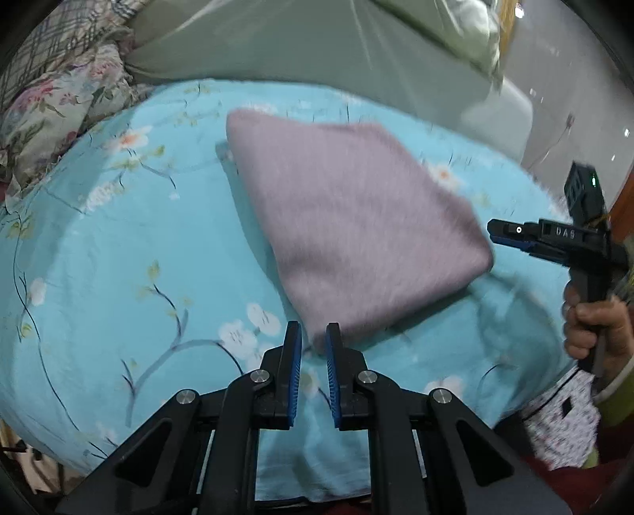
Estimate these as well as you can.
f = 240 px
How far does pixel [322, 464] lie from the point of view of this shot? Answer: approx. 0.117 metres
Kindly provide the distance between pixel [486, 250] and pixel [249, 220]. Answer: approx. 0.232 metres
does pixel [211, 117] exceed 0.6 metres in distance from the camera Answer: no
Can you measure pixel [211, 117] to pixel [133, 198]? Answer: approx. 0.216 metres
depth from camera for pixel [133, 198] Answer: approx. 0.206 metres
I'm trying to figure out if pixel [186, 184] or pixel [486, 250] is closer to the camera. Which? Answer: pixel [486, 250]
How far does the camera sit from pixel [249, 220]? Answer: approx. 0.222 metres
